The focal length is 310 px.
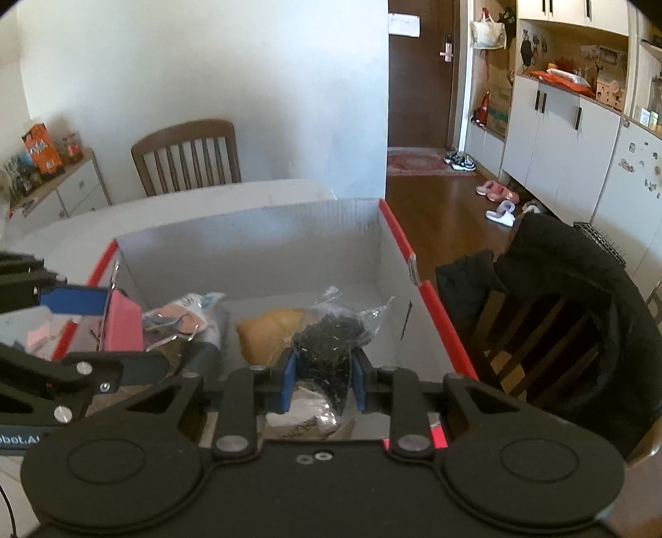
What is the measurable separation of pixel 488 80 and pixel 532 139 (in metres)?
0.942

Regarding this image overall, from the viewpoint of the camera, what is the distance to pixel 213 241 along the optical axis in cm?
28.7

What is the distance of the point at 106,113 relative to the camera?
90.0cm

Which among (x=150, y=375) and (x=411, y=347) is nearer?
(x=150, y=375)

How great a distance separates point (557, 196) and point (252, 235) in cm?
198.8

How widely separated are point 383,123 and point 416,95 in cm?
174.5

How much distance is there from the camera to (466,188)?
7.083 ft

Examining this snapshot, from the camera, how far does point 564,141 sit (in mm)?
1280

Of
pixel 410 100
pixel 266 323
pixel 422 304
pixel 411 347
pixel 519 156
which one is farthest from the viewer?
pixel 410 100

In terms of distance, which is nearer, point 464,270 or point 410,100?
point 464,270

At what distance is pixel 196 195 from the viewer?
1.819 ft

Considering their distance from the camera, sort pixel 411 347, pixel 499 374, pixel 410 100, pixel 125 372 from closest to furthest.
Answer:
pixel 125 372 → pixel 411 347 → pixel 499 374 → pixel 410 100

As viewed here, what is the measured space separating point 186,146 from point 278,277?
1061 millimetres

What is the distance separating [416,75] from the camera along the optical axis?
2.219m

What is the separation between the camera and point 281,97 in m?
1.008

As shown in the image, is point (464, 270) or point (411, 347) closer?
point (411, 347)

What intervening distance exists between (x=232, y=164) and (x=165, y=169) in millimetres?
313

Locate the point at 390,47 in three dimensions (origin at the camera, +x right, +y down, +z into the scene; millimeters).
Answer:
(559, -2008, 2022)

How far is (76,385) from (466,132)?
310.8 cm

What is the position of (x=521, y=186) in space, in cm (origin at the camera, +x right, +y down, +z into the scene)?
(147.9, -72.6, 189.2)

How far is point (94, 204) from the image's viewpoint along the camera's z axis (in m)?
1.052

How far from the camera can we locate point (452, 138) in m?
2.593

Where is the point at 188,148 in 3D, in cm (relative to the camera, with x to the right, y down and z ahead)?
(-55.9, -54.5, 108.2)
